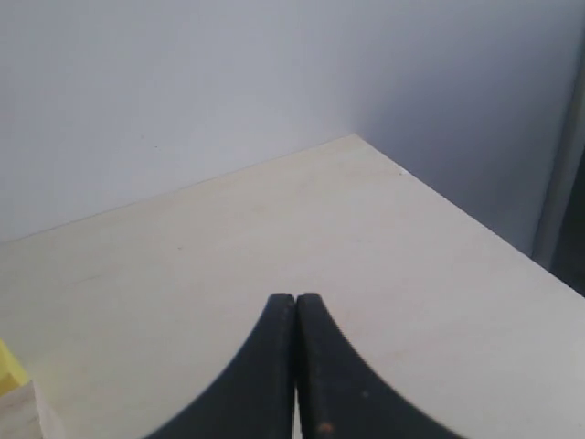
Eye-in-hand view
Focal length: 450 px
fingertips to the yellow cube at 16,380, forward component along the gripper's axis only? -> ~8.4 in
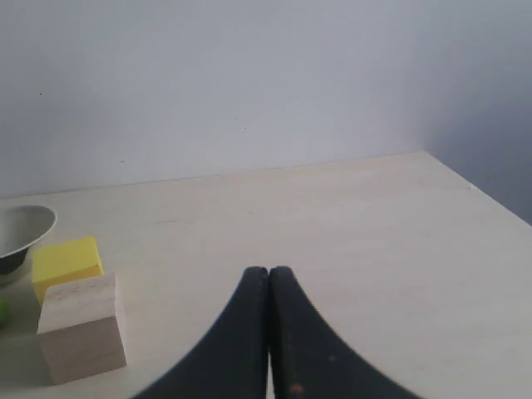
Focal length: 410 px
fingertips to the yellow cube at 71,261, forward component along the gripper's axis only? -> ~10.1 in
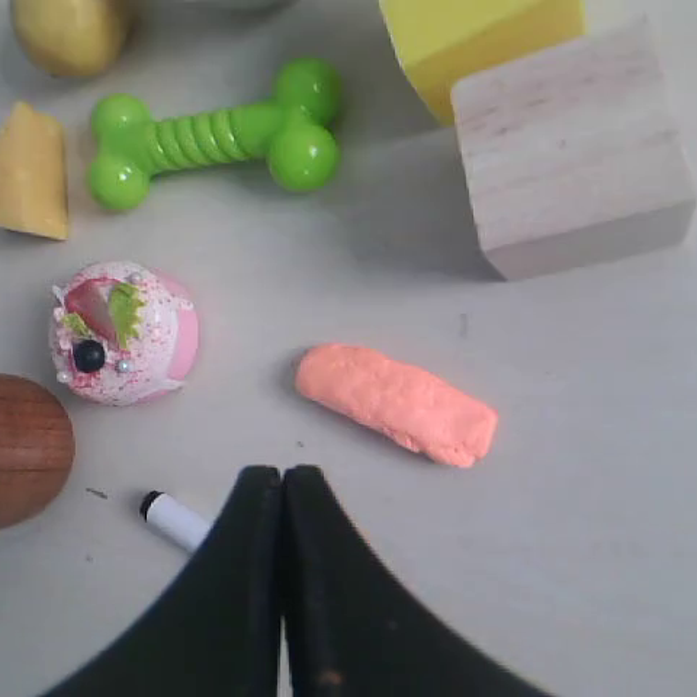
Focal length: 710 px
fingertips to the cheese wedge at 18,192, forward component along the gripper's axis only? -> ~10.6 in
